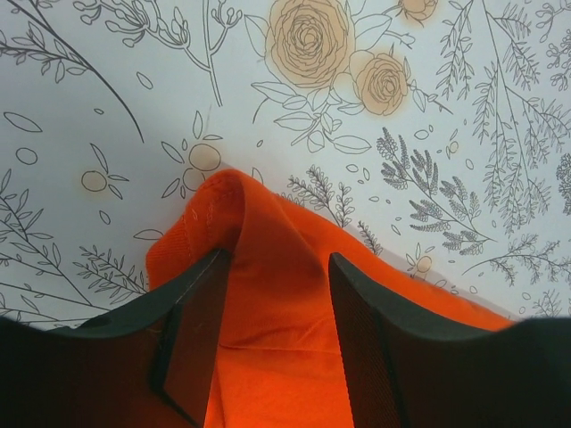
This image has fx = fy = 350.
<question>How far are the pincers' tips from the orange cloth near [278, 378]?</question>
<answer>It's 7.1 centimetres.</answer>
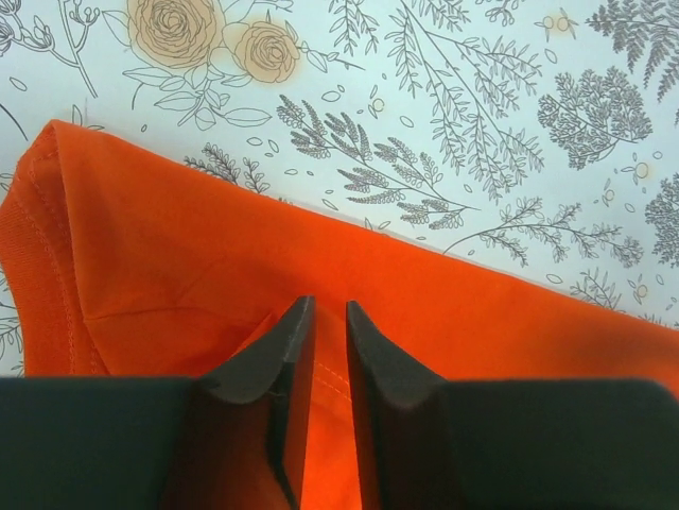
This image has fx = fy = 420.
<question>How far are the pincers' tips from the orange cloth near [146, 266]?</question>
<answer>It's 8.2 centimetres.</answer>
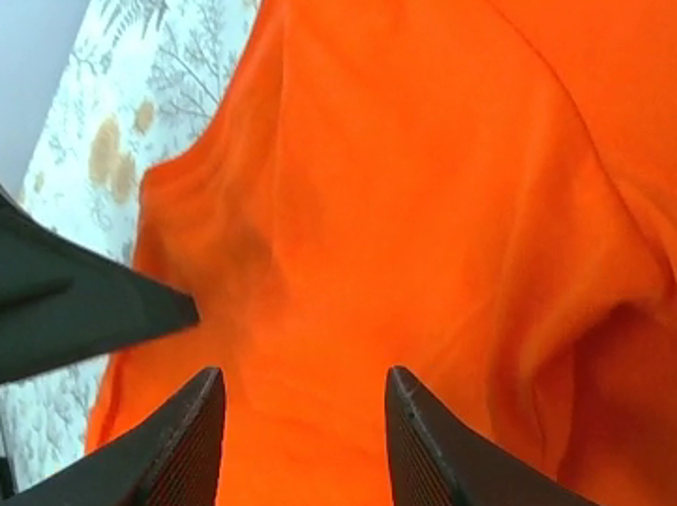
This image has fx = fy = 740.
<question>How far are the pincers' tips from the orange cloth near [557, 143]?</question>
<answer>It's 9.3 centimetres.</answer>
